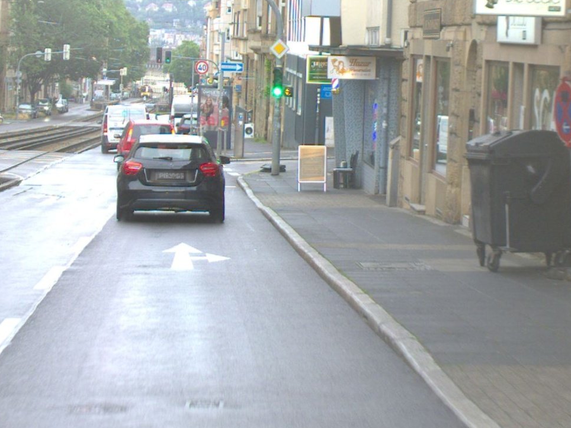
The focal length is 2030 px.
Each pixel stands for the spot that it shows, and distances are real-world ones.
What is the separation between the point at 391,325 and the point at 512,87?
13.0 metres

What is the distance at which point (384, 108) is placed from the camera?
4839cm

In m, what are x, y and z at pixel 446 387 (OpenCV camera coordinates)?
(0.94, 1.00, 11.85)

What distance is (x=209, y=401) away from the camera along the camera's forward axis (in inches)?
437

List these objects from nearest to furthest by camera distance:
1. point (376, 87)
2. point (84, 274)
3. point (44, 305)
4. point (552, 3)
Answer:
point (44, 305), point (84, 274), point (552, 3), point (376, 87)

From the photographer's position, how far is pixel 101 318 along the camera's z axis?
51.4 feet

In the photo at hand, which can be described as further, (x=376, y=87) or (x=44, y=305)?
(x=376, y=87)

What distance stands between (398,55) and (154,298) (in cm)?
2761

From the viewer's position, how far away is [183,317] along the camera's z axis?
51.7 ft

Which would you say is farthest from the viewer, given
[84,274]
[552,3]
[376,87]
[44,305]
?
[376,87]

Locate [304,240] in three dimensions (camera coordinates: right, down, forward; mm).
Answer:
(249, 339, 26529)

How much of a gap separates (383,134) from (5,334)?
113 feet

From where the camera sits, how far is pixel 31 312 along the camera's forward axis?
1608 centimetres

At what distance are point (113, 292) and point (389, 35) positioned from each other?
2977 cm

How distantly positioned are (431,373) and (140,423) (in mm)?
2604

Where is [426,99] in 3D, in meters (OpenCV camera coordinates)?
(2.64, -2.12, 38.07)

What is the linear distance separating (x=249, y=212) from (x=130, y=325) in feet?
56.4

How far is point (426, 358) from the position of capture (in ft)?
43.0

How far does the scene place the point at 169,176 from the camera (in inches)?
1267

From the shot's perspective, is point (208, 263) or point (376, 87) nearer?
point (208, 263)

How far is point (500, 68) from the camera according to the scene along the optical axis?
2865cm

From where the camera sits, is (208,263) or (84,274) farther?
(208,263)

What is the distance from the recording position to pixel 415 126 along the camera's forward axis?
146 ft
